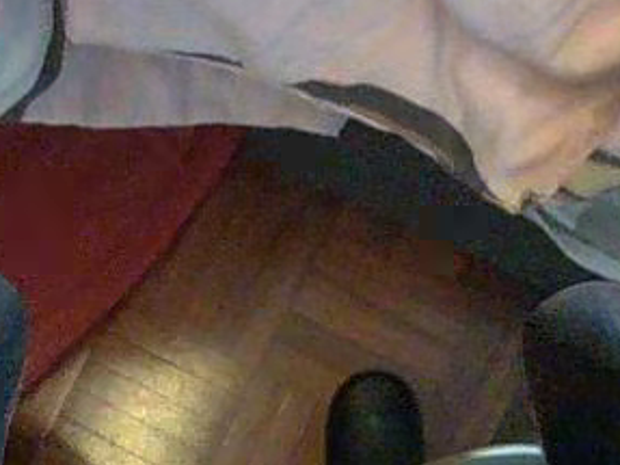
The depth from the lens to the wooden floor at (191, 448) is 25 in.
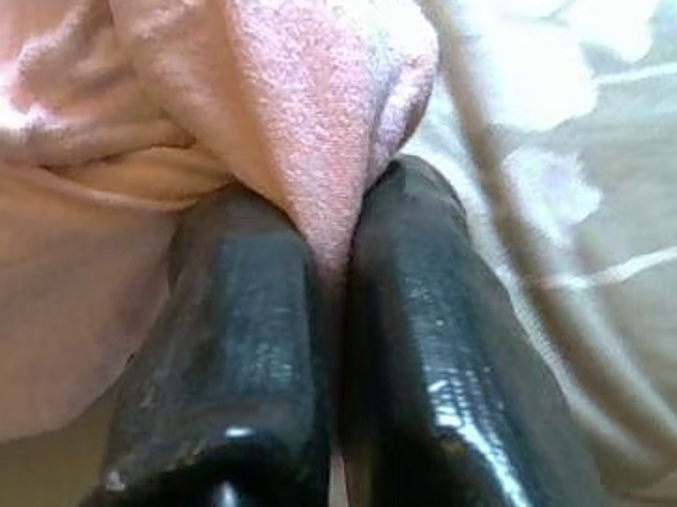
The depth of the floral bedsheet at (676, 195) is 7 in.
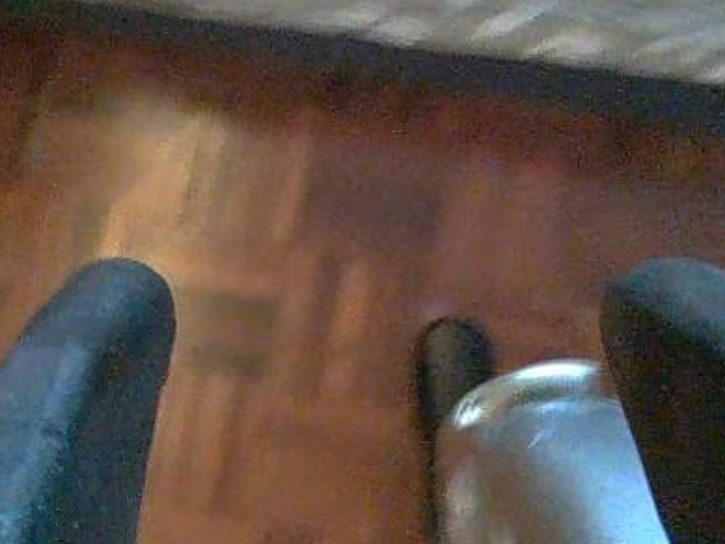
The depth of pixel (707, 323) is 3 in.
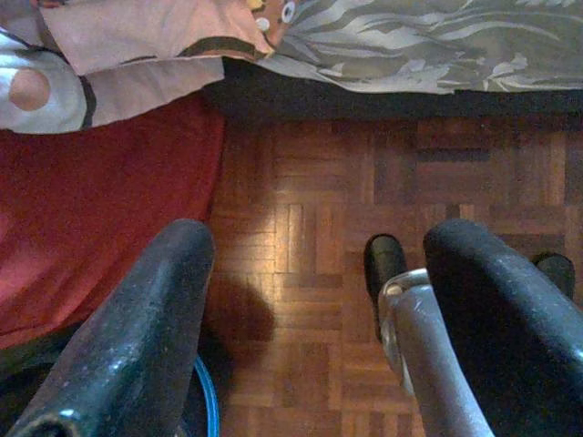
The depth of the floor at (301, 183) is 27 in.
